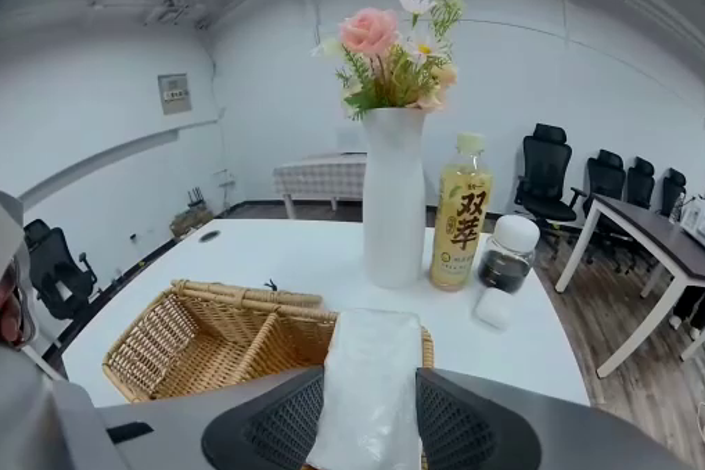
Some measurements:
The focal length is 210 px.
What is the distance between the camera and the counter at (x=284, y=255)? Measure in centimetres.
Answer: Approximately 40.6 centimetres
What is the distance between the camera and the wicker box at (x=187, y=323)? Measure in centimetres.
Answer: Approximately 22.5 centimetres
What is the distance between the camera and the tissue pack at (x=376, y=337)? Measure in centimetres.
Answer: Approximately 11.9 centimetres
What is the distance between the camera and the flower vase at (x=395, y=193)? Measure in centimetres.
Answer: Approximately 24.1 centimetres
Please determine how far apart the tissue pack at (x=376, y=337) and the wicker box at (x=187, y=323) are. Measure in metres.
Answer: Approximately 0.274 metres
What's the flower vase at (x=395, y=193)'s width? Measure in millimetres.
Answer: Approximately 79 millimetres
